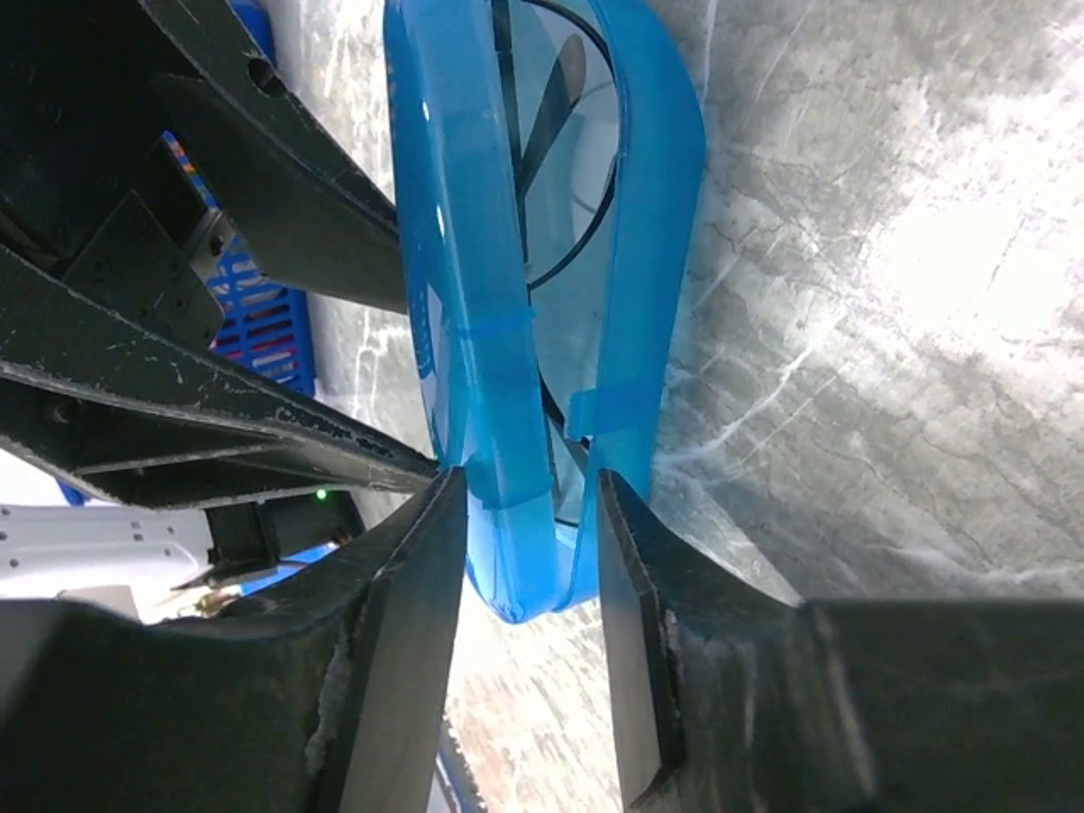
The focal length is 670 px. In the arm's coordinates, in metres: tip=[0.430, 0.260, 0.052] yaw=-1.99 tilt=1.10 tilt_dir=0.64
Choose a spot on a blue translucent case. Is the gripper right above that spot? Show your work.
Blue translucent case: at (547, 126)
Going straight down, the gripper lands at: (549, 479)
Offset right in the image ≈ -0.003 m
Offset up in the image ≈ 0.074 m
Image right, in the arm's axes = (cos(yaw), sin(yaw)) = (cos(-1.99), sin(-1.99)) = (-0.407, -0.913)
Image up, in the arm's axes = (-sin(yaw), cos(yaw)) = (0.913, -0.407)
Move = offset right × image right + offset up × image up = -0.003 × (-0.407, -0.913) + 0.074 × (0.913, -0.407) = (0.069, -0.027) m
Target = tip + move = (0.430, 0.260) + (0.069, -0.027) = (0.499, 0.233) m
Length of the move = √(0.069² + (-0.027)²) = 0.074 m
Lined up (within 0.02 m)? 0.074 ≥ 0.02, so no
